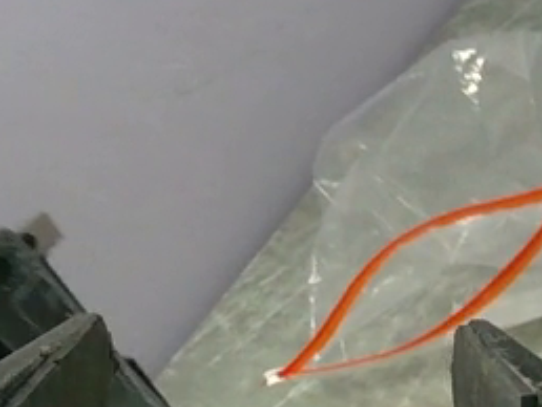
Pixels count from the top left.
**Which one is closer to the lens, the spot at pixel (288, 301) or the red seal near (433, 271), in this image?**
the red seal near (433, 271)

**Please report the distance between the lens and the spot at pixel (209, 359). Report lengths in centimetres. Roughly is fine.**
72cm

**camera to the spot at pixel (248, 30) distance pls
Report lengths in centimetres. Roughly is fine.**
78cm

**Is the spot at pixel (26, 189) nearer than 51cm to the camera or not? Yes or no?**
no

**Which has more distance from the camera: the spot at pixel (188, 227) or the spot at pixel (540, 263)?**
the spot at pixel (188, 227)

**Checking: how far is the spot at pixel (188, 38) from my camera right now? Report lengths in centimetres. Roughly is fine.**
75cm

**Measure how far the red seal near (433, 271) and the spot at pixel (26, 189) are from each other. Report lengths in centimetres. Roughly is fine.**
36cm

